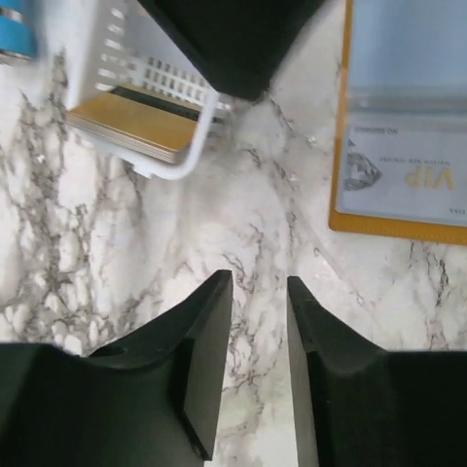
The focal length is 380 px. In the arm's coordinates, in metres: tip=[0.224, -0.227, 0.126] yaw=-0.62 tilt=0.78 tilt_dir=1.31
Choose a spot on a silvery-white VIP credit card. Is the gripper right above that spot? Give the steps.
Silvery-white VIP credit card: at (415, 169)
Going straight down, the gripper lands at: (319, 240)
Error right in the picture ≈ 0.060 m
Error up in the picture ≈ 0.047 m
Picture right, in the arm's axes = (cos(yaw), sin(yaw)) = (cos(-0.62), sin(-0.62)) = (0.814, -0.581)
Picture up, in the arm's axes = (-sin(yaw), cos(yaw)) = (0.581, 0.814)
Move = error right × picture right + error up × picture up = 0.060 × (0.814, -0.581) + 0.047 × (0.581, 0.814) = (0.076, 0.003) m
New position = tip + move = (0.224, -0.227) + (0.076, 0.003) = (0.300, -0.224) m
Distance to move = √(0.076² + 0.003²) = 0.076 m
Lined up (within 0.02 m)? 0.076 ≥ 0.02, so no
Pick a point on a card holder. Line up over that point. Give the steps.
Card holder: at (428, 155)
Going straight down, the gripper lands at: (319, 240)
Error right in the picture ≈ 0.066 m
Error up in the picture ≈ 0.056 m
Picture right, in the arm's axes = (cos(yaw), sin(yaw)) = (cos(-0.62), sin(-0.62)) = (0.814, -0.581)
Picture up, in the arm's axes = (-sin(yaw), cos(yaw)) = (0.581, 0.814)
Move = error right × picture right + error up × picture up = 0.066 × (0.814, -0.581) + 0.056 × (0.581, 0.814) = (0.086, 0.007) m
New position = tip + move = (0.224, -0.227) + (0.086, 0.007) = (0.310, -0.220) m
Distance to move = √(0.086² + 0.007²) = 0.086 m
Lined up to begin with (within 0.02 m)? 0.086 ≥ 0.02, so no
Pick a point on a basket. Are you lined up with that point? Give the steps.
Basket: at (106, 65)
Going straight down, the gripper lands at: (319, 240)
Error right in the picture ≈ -0.144 m
Error up in the picture ≈ 0.119 m
Picture right, in the arm's axes = (cos(yaw), sin(yaw)) = (cos(-0.62), sin(-0.62)) = (0.814, -0.581)
Picture up, in the arm's axes = (-sin(yaw), cos(yaw)) = (0.581, 0.814)
Move = error right × picture right + error up × picture up = -0.144 × (0.814, -0.581) + 0.119 × (0.581, 0.814) = (-0.048, 0.181) m
New position = tip + move = (0.224, -0.227) + (-0.048, 0.181) = (0.176, -0.046) m
Distance to move = √((-0.048)² + 0.181²) = 0.187 m
Lined up (within 0.02 m)? 0.187 ≥ 0.02, so no
